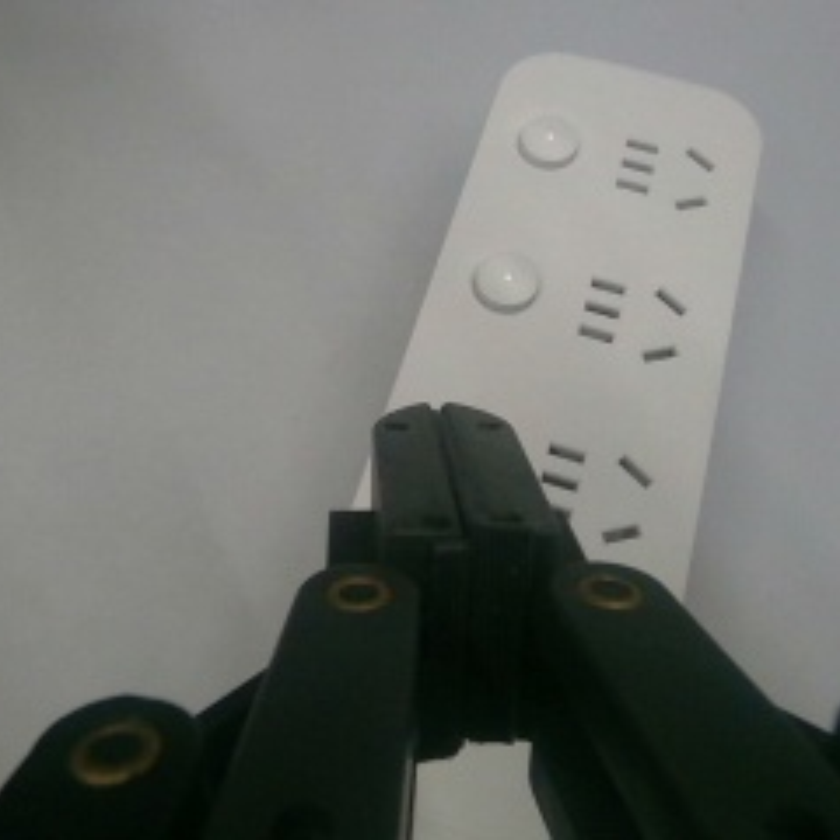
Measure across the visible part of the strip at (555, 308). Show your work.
True span ≈ 6.6 cm
Edge pixels: (433, 279), (726, 349)
Span in the image = √((726 − 433)² + (349 − 279)²) = 301 px
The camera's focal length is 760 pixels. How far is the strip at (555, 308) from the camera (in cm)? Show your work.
Depth = focal length × true span / span in the image = 760 × 6.6 / 301 = 16.7 cm
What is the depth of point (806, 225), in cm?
21.7
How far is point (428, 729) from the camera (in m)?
0.074
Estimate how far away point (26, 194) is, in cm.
22.1
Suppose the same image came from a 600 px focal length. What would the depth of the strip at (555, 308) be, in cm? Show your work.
Depth = focal length × true span / span in the image = 600 × 6.6 / 301 = 13.2 cm
